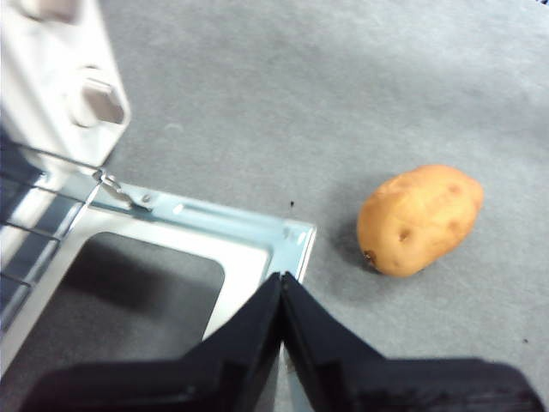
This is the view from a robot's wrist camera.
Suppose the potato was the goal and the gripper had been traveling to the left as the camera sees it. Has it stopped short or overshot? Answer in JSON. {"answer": "overshot"}
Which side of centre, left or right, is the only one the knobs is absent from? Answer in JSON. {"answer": "right"}
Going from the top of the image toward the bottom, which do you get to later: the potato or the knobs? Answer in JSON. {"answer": "the potato"}
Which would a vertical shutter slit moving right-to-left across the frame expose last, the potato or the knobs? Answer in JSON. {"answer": "the knobs"}
